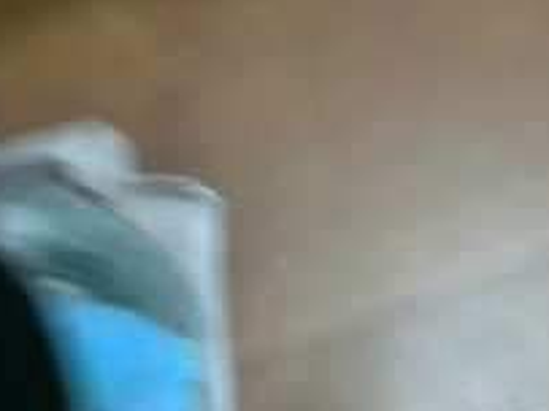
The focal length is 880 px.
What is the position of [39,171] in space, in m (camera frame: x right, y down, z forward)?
(-0.072, -0.010, 0.270)

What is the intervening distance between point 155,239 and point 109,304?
6.4 centimetres

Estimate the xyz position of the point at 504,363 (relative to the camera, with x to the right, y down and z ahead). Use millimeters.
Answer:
(88, 60, 336)

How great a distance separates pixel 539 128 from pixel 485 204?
0.040 metres

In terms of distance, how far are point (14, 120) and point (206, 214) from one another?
0.101 metres

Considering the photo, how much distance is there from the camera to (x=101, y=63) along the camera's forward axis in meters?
0.371

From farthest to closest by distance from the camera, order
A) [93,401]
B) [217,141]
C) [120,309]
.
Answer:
[217,141], [120,309], [93,401]

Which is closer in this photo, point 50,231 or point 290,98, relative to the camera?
point 50,231

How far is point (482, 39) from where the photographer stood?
369 mm

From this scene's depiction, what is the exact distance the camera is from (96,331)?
0.247 meters

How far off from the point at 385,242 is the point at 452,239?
1.06 inches

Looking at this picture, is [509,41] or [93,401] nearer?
[93,401]

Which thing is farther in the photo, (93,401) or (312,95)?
(312,95)

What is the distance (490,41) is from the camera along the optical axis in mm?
368

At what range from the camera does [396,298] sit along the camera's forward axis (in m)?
0.344

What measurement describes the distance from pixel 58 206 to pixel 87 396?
63 mm

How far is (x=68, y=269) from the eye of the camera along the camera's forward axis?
26.3 cm

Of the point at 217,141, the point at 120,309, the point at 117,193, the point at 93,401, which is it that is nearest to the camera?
the point at 93,401

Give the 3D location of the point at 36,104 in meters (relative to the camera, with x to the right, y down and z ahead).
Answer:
(-0.099, -0.043, 0.368)

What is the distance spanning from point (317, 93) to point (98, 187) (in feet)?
0.344

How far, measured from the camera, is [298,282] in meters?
0.347

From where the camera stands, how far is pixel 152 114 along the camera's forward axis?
365mm

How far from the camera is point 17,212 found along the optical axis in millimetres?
264
